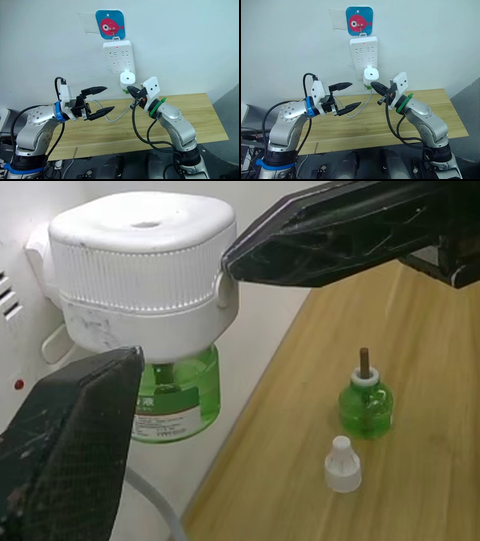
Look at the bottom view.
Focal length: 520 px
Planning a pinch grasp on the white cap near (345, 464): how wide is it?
2.6 centimetres

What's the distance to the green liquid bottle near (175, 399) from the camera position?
17.3 centimetres

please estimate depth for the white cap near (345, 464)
36.1 centimetres

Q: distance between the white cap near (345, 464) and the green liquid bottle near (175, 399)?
21.9 centimetres

